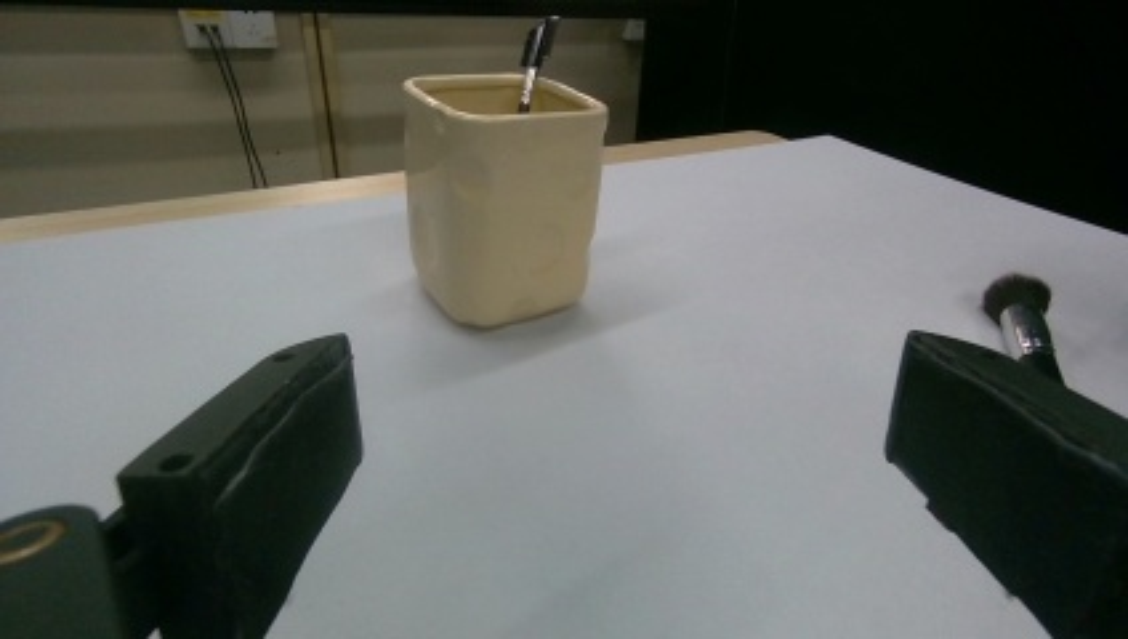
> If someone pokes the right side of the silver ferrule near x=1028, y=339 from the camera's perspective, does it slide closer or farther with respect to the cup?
closer
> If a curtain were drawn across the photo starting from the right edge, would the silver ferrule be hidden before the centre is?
yes
